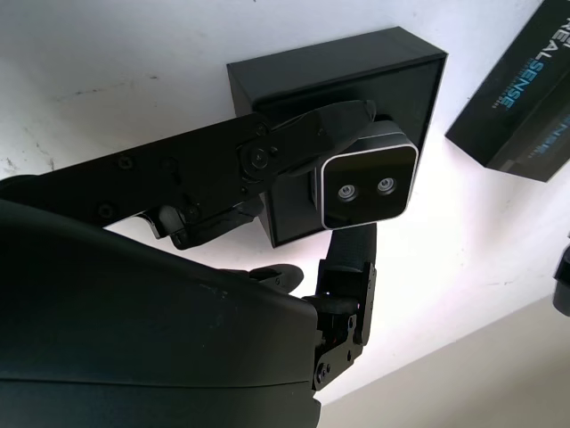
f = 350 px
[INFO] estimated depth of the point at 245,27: 0.147 m.
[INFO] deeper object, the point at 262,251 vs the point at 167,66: The point at 262,251.
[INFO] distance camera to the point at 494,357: 0.854 m.
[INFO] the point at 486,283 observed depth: 0.519 m.
